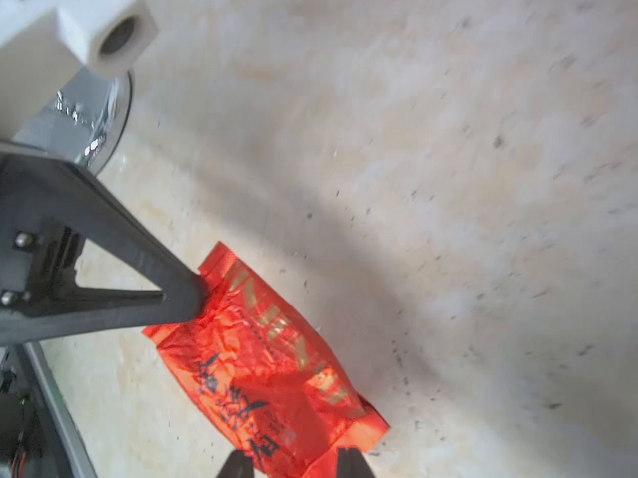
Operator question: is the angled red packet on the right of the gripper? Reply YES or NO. NO
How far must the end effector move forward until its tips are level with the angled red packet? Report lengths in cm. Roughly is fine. 4
